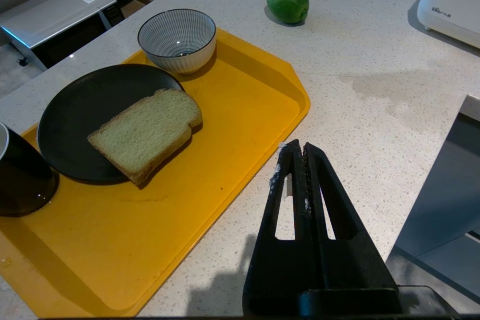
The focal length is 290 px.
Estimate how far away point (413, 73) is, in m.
0.487
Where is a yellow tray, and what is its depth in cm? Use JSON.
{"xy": [239, 133], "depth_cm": 41.9}
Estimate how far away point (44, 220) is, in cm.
35.2
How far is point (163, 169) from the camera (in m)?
0.388
